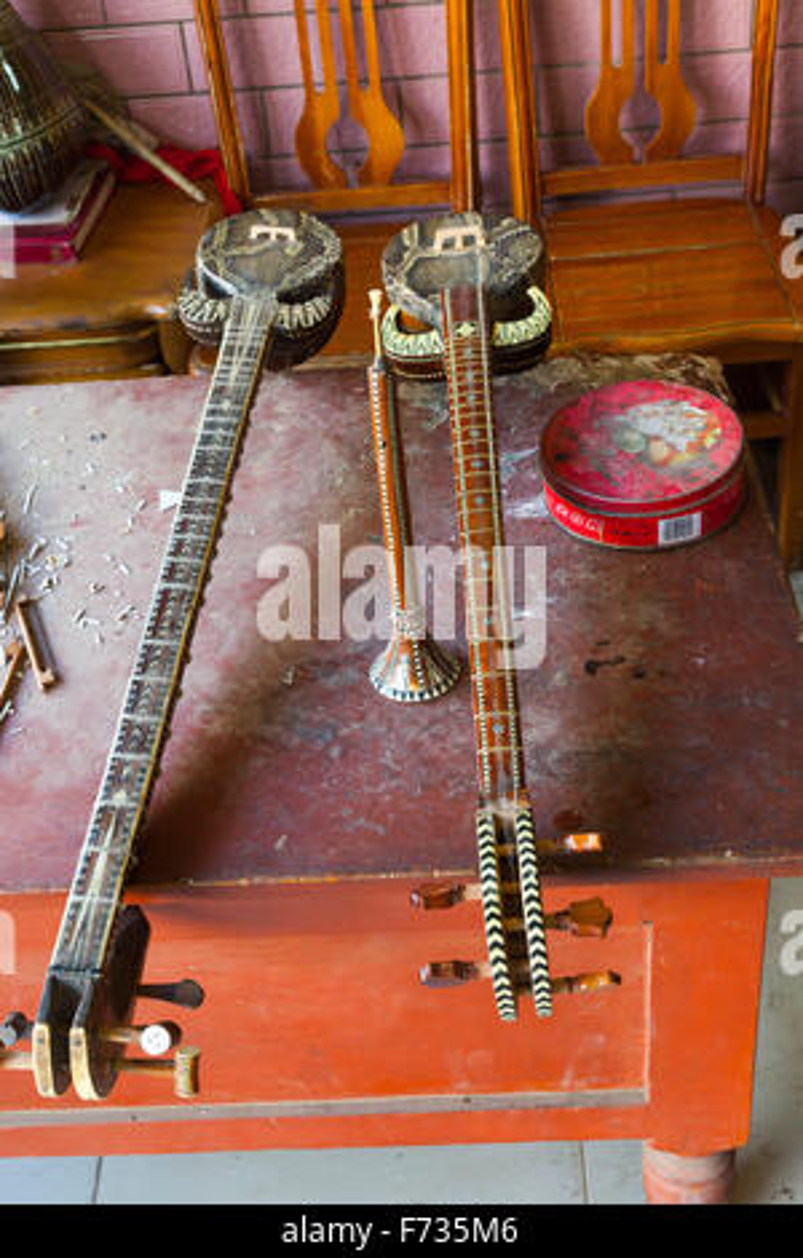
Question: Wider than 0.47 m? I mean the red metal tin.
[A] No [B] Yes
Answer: [A] No

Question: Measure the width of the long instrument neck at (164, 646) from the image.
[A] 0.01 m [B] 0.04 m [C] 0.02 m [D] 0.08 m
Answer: [B] 0.04 m

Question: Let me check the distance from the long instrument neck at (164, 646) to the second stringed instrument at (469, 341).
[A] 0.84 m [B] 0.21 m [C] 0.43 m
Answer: [C] 0.43 m

